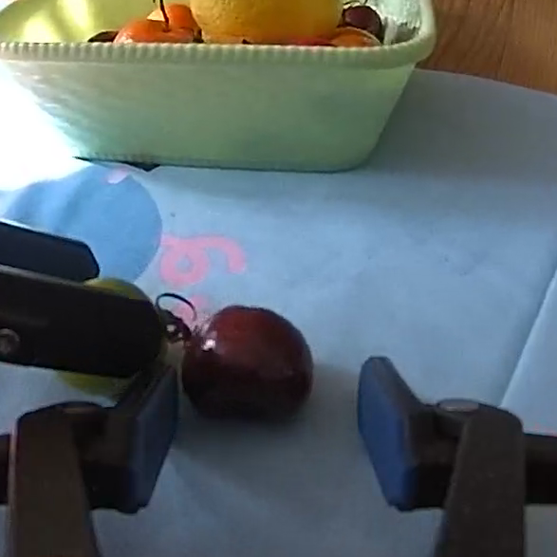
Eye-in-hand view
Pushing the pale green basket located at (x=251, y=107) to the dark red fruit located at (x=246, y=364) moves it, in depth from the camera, closer
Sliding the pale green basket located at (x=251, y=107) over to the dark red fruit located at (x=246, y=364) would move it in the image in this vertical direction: down.
